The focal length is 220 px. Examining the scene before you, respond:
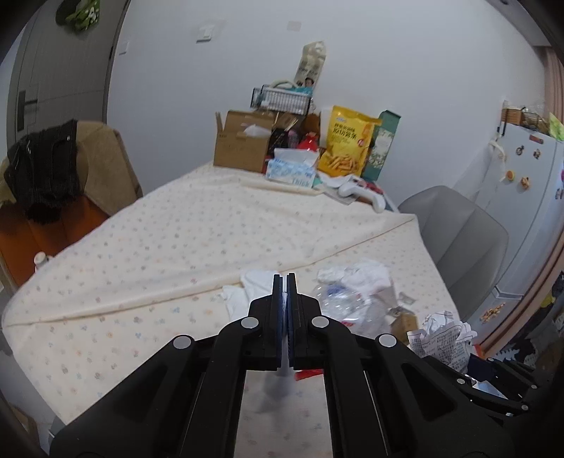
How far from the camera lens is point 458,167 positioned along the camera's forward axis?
91.6cm

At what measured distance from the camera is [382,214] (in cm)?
53.2

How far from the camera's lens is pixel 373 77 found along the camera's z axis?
810 mm

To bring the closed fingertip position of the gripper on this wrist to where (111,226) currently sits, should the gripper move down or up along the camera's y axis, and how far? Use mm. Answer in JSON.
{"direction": "up", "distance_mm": 33}

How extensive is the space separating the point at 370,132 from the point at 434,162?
19.87 inches

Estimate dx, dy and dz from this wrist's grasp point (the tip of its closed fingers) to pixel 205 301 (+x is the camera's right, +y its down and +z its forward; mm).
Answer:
(-93, 57, 111)

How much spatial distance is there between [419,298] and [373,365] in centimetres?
34.7

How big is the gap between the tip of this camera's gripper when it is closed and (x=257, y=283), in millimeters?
133

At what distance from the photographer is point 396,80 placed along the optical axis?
0.790m

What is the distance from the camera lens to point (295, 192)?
580mm

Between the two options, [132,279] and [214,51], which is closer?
[132,279]

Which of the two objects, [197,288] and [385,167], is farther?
[385,167]

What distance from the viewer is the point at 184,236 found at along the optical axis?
332 millimetres

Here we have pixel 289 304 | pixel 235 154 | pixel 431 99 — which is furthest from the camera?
pixel 431 99

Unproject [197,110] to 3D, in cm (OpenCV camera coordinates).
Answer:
(-46.0, -63.2, 100.6)

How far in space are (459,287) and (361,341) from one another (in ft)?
2.316

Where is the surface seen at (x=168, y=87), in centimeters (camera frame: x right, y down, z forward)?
(-66.6, -81.1, 95.3)

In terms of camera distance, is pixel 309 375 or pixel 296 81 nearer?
pixel 309 375

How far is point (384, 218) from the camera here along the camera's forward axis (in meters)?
0.513

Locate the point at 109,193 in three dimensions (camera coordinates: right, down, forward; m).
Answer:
(-0.433, -0.081, 0.412)

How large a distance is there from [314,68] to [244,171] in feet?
1.998

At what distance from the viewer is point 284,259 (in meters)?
0.331

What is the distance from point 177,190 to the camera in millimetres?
459

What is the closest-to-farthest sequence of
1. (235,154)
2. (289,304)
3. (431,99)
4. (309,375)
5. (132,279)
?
(289,304) < (309,375) < (132,279) < (235,154) < (431,99)

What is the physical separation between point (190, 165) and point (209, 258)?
1.041m

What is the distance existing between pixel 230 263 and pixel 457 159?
51.47 inches

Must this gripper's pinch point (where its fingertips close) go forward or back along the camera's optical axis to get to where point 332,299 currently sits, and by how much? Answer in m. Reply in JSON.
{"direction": "forward", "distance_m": 0.121}
